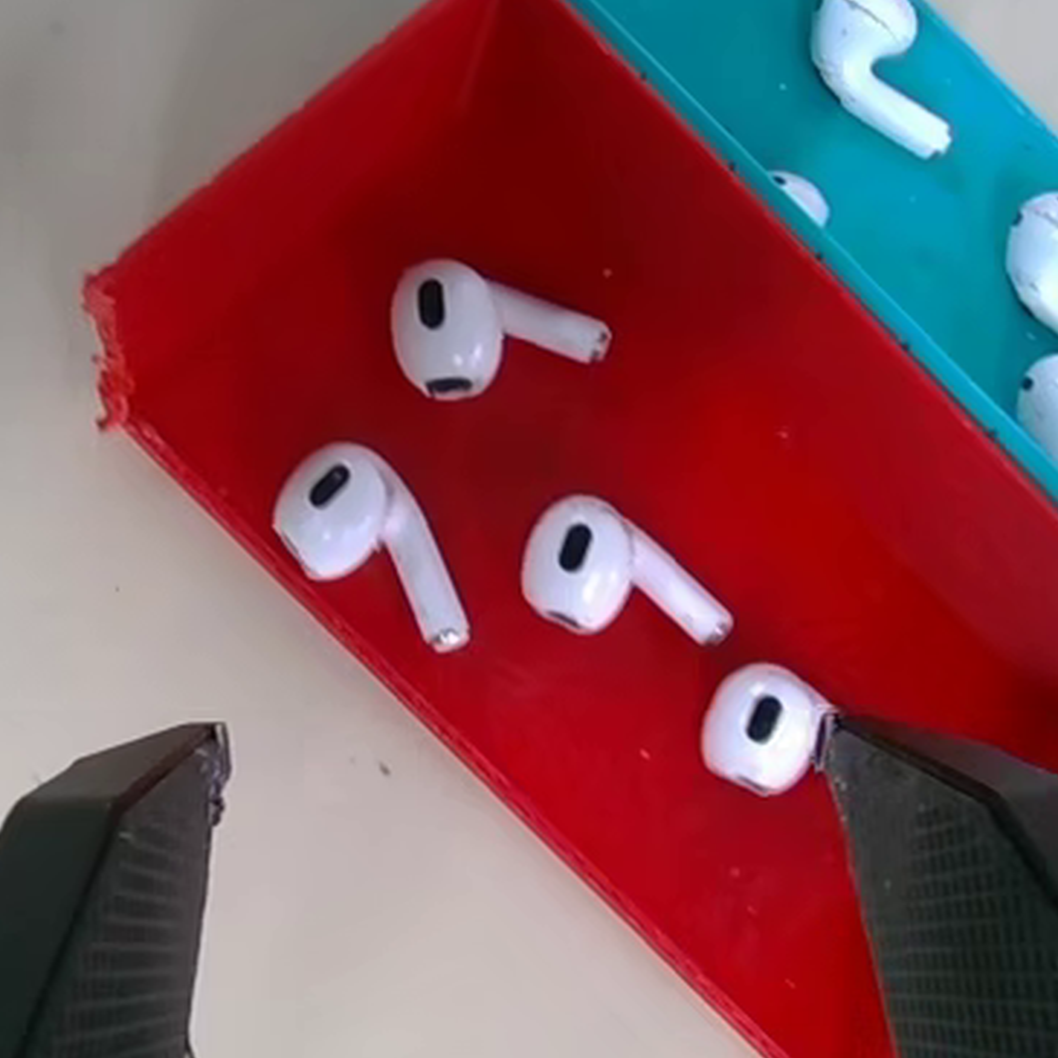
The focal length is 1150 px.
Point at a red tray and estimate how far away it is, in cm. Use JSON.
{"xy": [885, 560], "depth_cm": 20.6}
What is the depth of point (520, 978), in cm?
18.5
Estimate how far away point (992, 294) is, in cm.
21.5
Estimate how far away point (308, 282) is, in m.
0.187
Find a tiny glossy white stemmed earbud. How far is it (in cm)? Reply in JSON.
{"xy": [453, 317], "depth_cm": 17.7}
